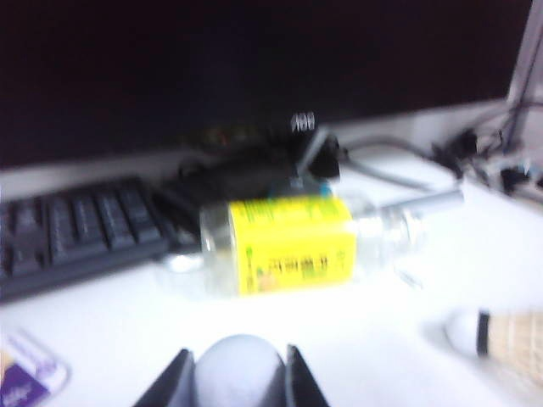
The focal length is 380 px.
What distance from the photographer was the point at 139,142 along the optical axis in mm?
295

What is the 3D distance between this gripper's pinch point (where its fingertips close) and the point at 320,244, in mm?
170

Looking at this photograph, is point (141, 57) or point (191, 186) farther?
point (191, 186)

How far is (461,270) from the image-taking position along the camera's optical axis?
310mm

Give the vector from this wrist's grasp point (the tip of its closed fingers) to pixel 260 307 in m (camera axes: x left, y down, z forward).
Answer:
(0.004, 0.034, 0.174)

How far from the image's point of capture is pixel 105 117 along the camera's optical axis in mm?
277

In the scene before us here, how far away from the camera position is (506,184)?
50.6cm

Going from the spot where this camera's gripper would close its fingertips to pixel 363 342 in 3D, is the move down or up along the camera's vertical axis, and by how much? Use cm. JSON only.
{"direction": "down", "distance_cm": 5.0}

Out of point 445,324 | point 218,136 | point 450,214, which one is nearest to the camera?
point 445,324

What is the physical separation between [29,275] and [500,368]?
11.94 inches

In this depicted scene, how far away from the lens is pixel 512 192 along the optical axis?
1.662 ft

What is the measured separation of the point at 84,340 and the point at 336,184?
296mm

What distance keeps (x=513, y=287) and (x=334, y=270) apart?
0.140m

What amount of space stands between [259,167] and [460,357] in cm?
24.9

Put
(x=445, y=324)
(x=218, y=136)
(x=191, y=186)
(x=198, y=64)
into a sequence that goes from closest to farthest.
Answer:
1. (x=445, y=324)
2. (x=198, y=64)
3. (x=218, y=136)
4. (x=191, y=186)

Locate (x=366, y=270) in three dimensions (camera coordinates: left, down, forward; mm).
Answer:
(-70, 53, 305)

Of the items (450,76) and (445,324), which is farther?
(450,76)

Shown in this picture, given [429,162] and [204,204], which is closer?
[204,204]

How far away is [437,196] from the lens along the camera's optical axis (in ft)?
1.343

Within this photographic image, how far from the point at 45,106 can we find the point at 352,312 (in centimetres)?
25.0

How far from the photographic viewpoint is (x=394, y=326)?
25.6cm

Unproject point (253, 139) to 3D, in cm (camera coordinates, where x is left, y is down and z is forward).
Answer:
(2.9, -7.4, 44.0)

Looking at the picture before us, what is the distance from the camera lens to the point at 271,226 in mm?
259

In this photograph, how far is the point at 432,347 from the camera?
242mm

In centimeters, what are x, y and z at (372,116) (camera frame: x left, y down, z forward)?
(-9.3, -8.6, 37.9)

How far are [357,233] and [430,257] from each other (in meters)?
0.094

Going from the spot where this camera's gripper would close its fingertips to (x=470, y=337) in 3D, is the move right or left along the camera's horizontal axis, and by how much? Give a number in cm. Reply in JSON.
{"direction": "right", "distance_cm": 12.2}
